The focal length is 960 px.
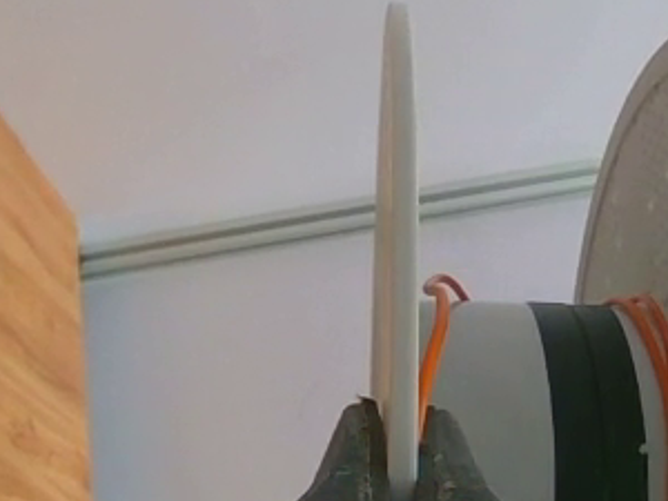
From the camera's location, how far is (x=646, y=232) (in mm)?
209

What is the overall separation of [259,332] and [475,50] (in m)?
0.38

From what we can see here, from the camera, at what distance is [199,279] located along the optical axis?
3.480 feet

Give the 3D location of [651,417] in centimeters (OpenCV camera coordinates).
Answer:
(5.9, 3.1, 17.2)

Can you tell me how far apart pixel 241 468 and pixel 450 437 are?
0.87 m

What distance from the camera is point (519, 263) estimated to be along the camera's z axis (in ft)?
3.42

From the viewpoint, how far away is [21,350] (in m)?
0.78

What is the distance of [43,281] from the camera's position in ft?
2.87

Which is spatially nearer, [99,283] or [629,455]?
[629,455]

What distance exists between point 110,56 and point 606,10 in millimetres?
422

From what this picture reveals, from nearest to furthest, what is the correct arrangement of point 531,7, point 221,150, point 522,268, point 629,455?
1. point 629,455
2. point 531,7
3. point 221,150
4. point 522,268

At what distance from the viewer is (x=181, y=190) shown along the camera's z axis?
0.99 metres

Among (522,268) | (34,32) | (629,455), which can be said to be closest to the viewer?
(629,455)

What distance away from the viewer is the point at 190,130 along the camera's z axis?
90.6 centimetres

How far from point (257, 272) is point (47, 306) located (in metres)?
0.26

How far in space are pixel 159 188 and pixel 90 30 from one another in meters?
0.24

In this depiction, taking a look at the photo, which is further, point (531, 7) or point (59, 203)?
point (59, 203)

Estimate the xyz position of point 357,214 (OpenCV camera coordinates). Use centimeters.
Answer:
(2.8, -3.8, 106.1)

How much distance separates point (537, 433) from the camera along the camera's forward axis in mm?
171

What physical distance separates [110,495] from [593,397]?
0.86 meters

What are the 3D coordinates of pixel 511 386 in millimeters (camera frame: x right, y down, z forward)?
(33, 25, 175)

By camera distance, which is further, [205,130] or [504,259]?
[504,259]

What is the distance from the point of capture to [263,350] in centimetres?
101.9
